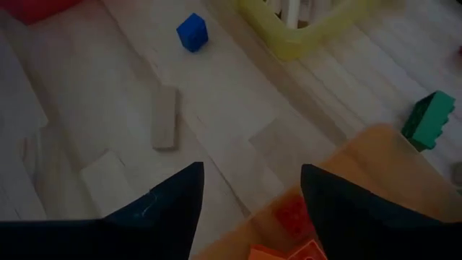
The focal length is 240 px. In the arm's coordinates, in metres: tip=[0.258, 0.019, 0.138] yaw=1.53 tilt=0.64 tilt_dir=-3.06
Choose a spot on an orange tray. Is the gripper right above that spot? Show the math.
Orange tray: pixel (375, 156)
Where the gripper would land: (254, 186)
Gap right in the picture: about 0.134 m
Gap up in the picture: about 0.033 m
Picture right, in the arm's axes = (cos(yaw), sin(yaw)) = (cos(1.53), sin(1.53)) = (0.041, 0.999)
Picture up, in the arm's axes = (-sin(yaw), cos(yaw)) = (-0.999, 0.041)
Move = gap right * picture right + gap up * picture up = 0.134 * (0.041, 0.999) + 0.033 * (-0.999, 0.041) = (-0.027, 0.135) m
Target = tip + move = (0.258, 0.019) + (-0.027, 0.135) = (0.231, 0.154) m
Length of the move = sqrt((-0.027)^2 + 0.135^2) = 0.138 m
Lined up (within 0.02 m)? 0.138 >= 0.02, so no
